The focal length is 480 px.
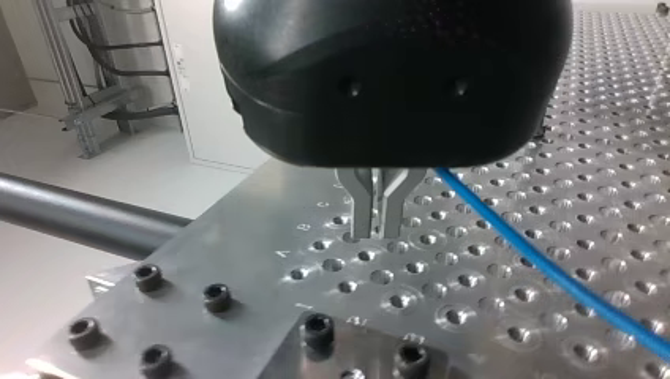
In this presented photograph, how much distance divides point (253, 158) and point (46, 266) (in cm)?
69.0

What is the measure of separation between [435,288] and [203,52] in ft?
4.964

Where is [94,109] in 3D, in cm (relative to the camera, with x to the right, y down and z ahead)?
(-91.1, -35.0, 178.2)

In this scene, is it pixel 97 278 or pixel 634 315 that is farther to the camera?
pixel 97 278

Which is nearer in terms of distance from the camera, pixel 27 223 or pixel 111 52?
pixel 27 223

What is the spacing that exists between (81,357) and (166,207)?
143.5 centimetres

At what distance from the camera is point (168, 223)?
26.4 centimetres

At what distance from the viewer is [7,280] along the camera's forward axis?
1268 mm

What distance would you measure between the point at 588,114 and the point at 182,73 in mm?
1508

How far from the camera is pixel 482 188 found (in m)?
0.237

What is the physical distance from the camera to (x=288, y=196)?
23.4 centimetres

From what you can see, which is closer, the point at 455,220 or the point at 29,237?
the point at 455,220

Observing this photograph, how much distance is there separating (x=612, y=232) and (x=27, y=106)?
260.1cm

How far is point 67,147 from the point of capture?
6.247 feet

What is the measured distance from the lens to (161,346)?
14.6 centimetres

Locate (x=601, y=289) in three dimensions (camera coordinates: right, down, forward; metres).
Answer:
(0.094, 0.031, 0.174)

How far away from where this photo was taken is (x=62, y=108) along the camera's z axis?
84.87 inches

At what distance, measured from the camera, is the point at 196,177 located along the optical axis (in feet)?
5.471

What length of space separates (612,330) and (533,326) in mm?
25

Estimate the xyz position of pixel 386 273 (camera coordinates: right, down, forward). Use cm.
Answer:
(1.8, 2.7, 18.5)

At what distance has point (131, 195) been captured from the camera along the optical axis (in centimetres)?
157.9

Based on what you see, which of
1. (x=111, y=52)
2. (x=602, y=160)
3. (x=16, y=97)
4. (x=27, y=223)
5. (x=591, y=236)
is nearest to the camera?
(x=591, y=236)

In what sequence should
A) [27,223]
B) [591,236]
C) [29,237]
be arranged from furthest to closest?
[29,237], [27,223], [591,236]
